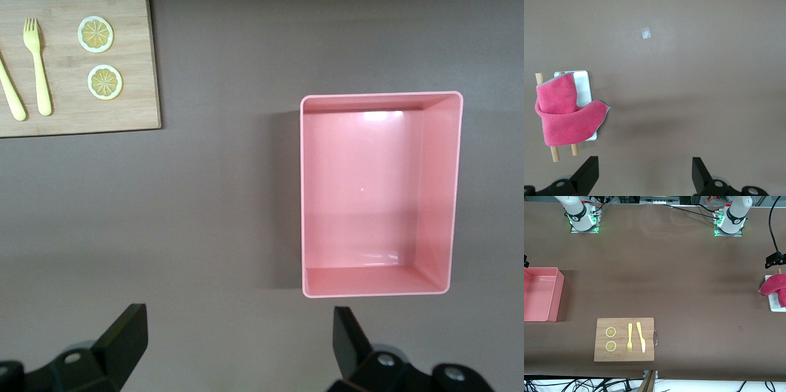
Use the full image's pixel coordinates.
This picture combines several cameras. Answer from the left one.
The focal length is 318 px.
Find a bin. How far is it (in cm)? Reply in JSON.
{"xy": [433, 188], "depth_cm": 54.9}
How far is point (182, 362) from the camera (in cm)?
65.6
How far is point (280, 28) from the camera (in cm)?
54.9
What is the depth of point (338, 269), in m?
0.614
